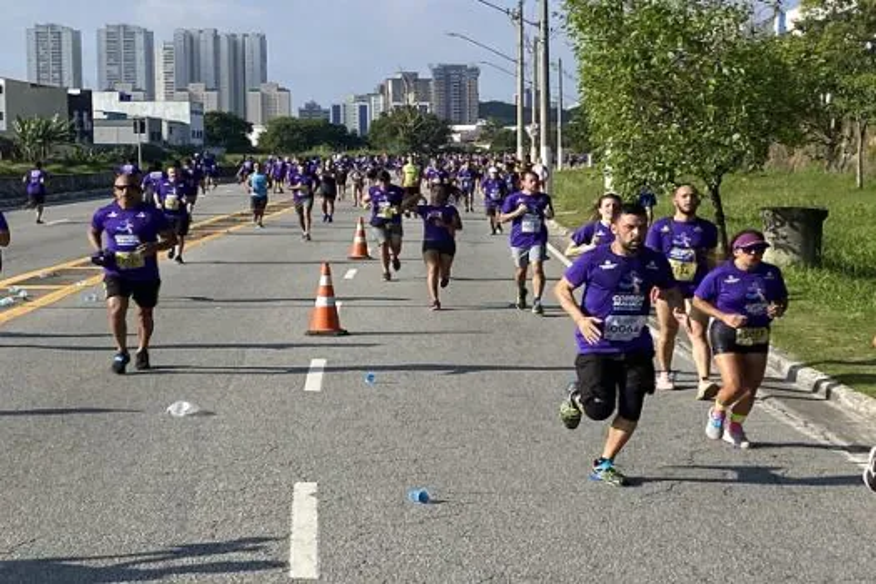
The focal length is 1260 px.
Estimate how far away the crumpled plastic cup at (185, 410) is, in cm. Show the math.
Edge pixels: (166, 409), (200, 409)
Actual size: about 25.0 cm
Size in the image = 200 - 166 = 34 px
Depth = focal length * actual size / size in the image = 1260 * 25.0 / 34 = 926.5 cm
